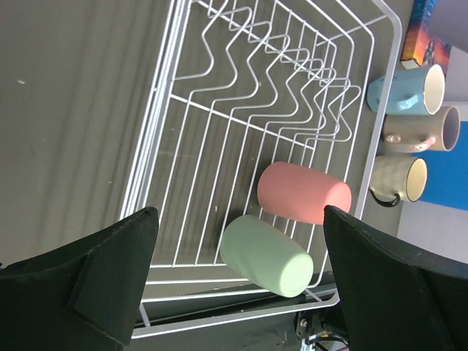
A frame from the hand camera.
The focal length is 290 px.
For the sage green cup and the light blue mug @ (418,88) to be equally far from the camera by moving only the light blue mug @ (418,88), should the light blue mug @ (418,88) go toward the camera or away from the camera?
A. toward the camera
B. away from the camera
A. toward the camera
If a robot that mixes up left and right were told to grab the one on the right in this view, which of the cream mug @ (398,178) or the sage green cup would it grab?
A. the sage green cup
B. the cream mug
A. the sage green cup
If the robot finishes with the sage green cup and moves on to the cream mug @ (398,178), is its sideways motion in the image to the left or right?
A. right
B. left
A. right
